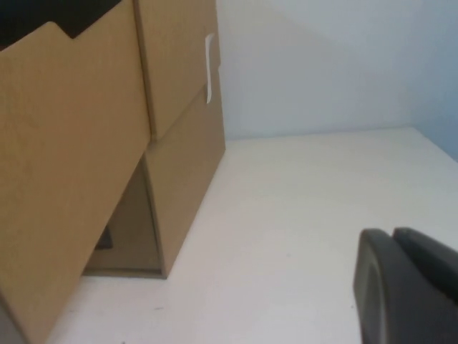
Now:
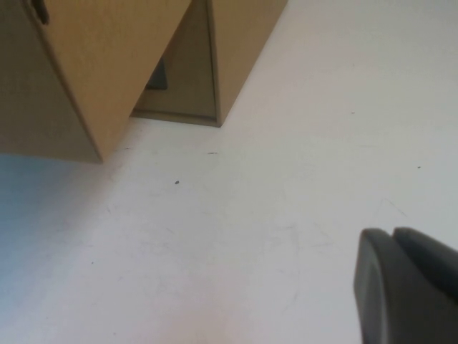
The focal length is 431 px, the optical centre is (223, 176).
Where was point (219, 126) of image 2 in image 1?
[165, 278]
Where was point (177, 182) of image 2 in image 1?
[123, 342]
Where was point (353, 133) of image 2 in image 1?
[289, 275]
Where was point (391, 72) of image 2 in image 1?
[318, 212]
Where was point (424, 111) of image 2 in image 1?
[350, 248]
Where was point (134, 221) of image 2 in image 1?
out of view
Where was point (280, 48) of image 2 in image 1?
[219, 195]
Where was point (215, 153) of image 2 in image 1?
[161, 307]
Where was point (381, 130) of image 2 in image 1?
[314, 270]
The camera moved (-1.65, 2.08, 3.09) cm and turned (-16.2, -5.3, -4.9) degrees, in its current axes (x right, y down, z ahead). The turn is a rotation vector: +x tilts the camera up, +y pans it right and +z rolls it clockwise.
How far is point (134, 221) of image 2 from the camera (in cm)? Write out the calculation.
Match in image 1: out of view, so can't triangulate
Estimated depth ≈ 32.0 cm
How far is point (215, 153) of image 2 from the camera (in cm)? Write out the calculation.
Match in image 1: (161, 307)
Lens distortion: small
Corrected for the turn = (161, 307) rotated by (16.2, 5.3, 4.9) degrees = (198, 177)
Parallax in y = 177 − 153 = 24 px
Pixels from centre = 177 − 176 = 1 px
Depth = (focal length × move down − pixels from centre × move ahead) ÷ parallax = (431 × 2.08 − 1 × 3.09) ÷ 24 = (896.48 − 3.09) ÷ 24 = 893.39 ÷ 24 = 37.2 cm
